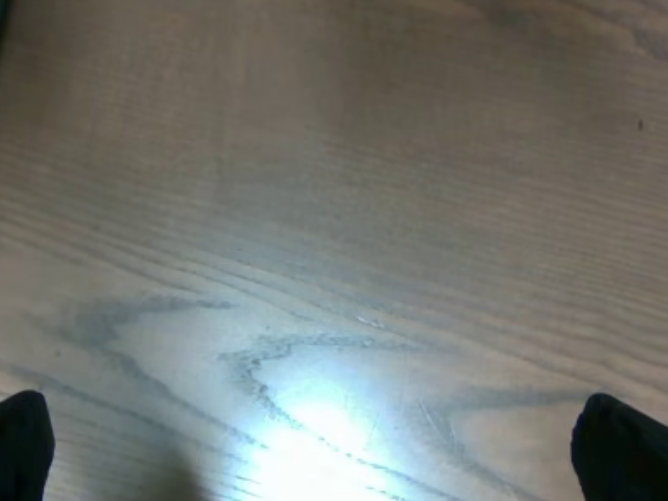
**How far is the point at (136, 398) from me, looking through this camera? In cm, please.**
Depth: 31.5 cm.

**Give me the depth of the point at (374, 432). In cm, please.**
Around 31.5 cm.

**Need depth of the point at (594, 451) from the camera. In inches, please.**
3.7 in, roughly.

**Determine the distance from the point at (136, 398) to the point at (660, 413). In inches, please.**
Roughly 11.5 in.

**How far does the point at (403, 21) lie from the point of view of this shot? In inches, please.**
11.5 in.

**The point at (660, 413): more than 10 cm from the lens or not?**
Yes.

